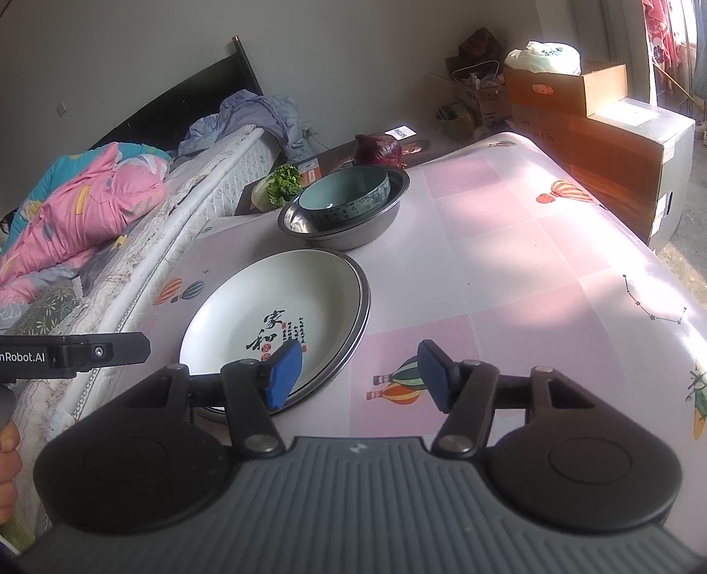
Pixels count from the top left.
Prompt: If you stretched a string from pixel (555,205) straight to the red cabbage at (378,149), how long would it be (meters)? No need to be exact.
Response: 0.36 meters

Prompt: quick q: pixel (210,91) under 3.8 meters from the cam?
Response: yes

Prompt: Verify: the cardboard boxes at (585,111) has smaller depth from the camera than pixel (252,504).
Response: no

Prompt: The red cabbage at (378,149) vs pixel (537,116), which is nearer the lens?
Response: the red cabbage at (378,149)

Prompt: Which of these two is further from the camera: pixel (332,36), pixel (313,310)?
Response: pixel (332,36)

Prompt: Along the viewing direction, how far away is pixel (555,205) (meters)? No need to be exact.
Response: 0.32 meters

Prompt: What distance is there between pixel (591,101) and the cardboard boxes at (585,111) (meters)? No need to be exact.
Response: 0.04 meters

